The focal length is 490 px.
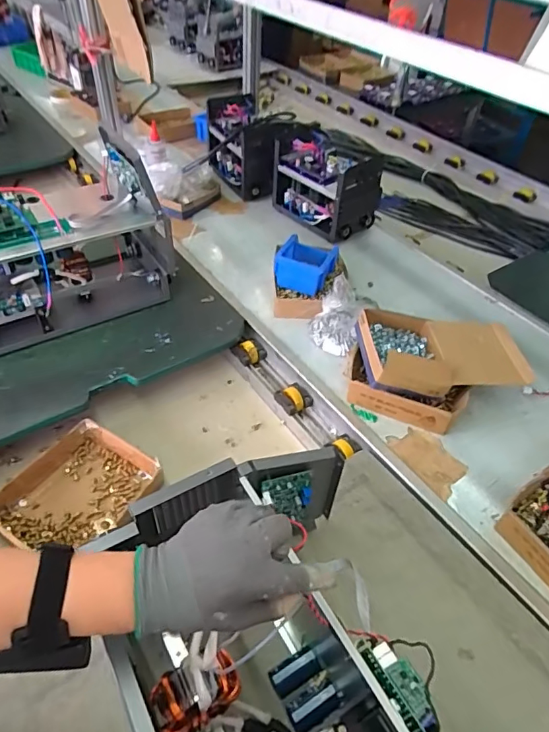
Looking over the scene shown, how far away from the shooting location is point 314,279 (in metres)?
1.008

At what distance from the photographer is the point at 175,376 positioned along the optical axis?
1.006 meters

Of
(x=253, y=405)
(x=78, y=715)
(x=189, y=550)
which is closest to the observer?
(x=189, y=550)

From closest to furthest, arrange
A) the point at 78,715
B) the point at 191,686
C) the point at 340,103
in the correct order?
the point at 191,686 < the point at 78,715 < the point at 340,103

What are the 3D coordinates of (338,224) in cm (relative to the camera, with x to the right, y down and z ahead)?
(16.1, -35.3, 121.6)

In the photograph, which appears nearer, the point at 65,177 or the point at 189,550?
the point at 189,550

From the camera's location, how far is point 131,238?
1098 mm

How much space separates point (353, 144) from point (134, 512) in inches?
72.66

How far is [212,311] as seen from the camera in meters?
1.039

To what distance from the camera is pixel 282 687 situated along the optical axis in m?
0.526

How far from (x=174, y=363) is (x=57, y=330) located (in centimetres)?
24.1

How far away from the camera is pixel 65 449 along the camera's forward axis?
2.768 ft

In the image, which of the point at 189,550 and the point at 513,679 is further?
the point at 513,679

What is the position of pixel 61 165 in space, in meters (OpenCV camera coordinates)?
(-0.676, -0.634, 1.544)

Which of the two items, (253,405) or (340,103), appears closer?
(253,405)

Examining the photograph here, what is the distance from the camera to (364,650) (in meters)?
0.445

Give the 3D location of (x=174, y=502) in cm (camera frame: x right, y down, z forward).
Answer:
(-10.5, 14.3, 51.2)

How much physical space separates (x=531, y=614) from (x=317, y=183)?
3.269ft

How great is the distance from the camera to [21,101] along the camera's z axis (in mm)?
1771

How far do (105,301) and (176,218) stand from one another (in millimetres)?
375

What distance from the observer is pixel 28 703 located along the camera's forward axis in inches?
21.52

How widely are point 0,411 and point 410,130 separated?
1.795 metres

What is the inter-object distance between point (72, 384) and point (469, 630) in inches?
28.19
